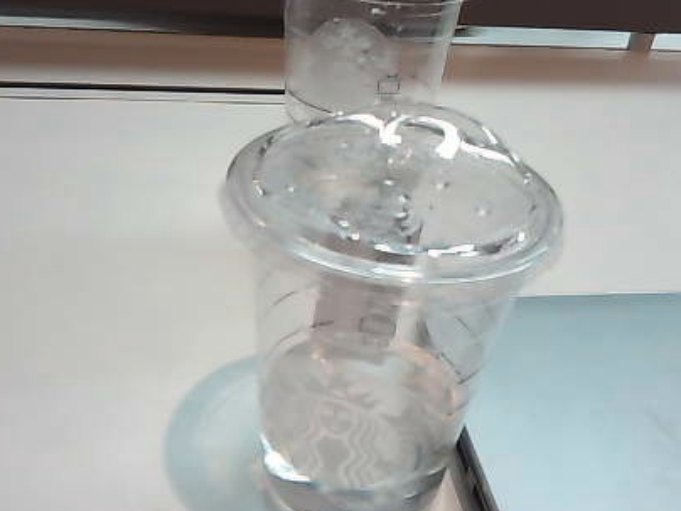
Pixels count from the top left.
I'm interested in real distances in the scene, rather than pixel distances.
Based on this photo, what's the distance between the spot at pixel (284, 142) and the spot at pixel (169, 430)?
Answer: About 13 centimeters.
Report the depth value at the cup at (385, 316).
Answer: About 19 centimeters.
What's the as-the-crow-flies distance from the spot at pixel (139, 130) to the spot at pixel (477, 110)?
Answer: About 26 centimeters.
